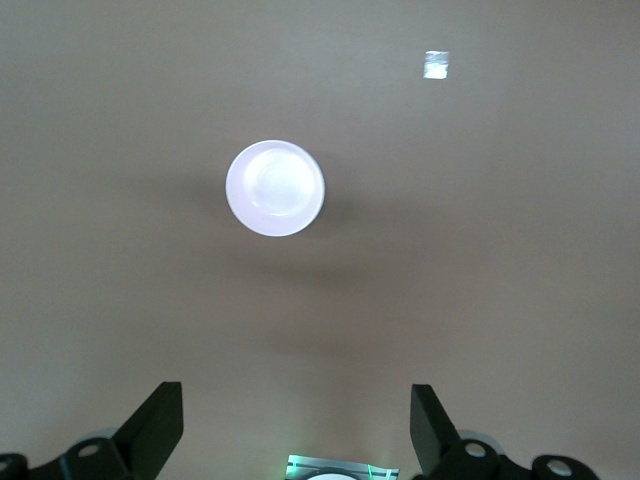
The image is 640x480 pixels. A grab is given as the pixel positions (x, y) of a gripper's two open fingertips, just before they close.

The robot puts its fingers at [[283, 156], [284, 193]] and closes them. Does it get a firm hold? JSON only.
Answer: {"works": false, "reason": "misses"}

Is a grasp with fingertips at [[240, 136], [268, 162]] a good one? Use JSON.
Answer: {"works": true}

